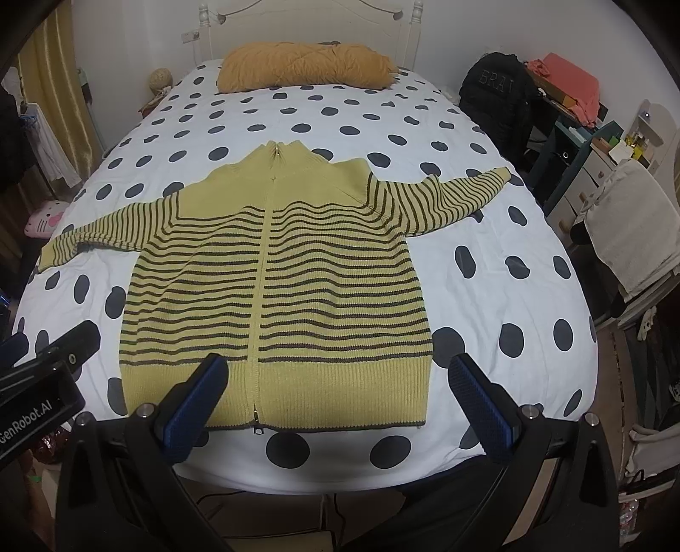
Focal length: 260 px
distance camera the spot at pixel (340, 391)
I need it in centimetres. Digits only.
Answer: 32.3
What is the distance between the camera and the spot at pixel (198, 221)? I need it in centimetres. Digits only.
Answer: 46.0
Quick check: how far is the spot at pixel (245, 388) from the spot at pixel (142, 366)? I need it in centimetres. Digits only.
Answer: 18.0
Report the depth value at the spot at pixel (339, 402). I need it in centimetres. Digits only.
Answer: 31.7
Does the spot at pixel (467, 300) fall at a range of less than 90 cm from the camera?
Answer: Yes.
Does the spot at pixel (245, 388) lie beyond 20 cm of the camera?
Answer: Yes.
